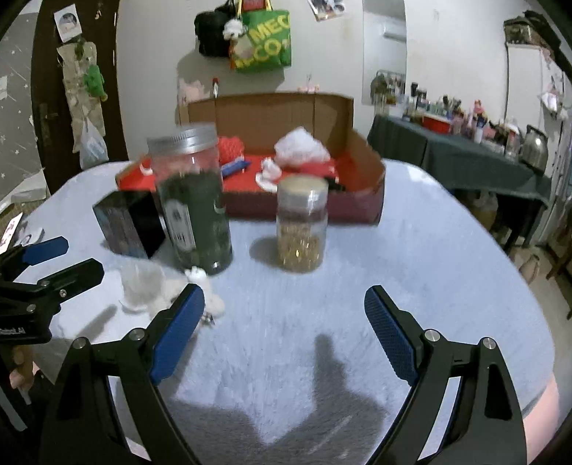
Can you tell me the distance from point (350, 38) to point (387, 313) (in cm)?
148.1

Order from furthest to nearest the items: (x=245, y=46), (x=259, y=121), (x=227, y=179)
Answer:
(x=245, y=46)
(x=259, y=121)
(x=227, y=179)

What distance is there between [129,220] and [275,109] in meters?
0.358

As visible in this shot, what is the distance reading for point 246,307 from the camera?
6.64 inches

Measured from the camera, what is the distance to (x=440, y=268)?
0.195 metres

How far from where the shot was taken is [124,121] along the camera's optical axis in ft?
4.176

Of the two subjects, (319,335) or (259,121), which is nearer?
(319,335)

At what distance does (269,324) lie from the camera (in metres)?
0.157

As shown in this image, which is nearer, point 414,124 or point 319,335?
point 319,335

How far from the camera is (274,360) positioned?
0.132m

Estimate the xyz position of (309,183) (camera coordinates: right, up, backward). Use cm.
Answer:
(1.8, 3.8, -17.3)

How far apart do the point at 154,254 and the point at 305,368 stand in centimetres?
19.0

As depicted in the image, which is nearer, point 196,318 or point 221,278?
point 196,318

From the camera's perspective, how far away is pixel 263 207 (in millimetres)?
250

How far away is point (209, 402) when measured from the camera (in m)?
0.104

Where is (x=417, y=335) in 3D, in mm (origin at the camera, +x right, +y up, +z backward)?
(49, -38, -68)

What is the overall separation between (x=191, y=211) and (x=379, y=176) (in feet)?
0.635

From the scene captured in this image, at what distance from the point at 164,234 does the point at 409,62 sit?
1.569m

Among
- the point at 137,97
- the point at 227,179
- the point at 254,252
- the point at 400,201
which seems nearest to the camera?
the point at 254,252

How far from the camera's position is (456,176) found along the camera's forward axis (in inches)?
28.40

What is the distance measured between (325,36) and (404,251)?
4.485 ft

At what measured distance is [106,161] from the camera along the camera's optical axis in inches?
41.62

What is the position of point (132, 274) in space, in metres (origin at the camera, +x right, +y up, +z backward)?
(-0.137, -0.039, -0.167)
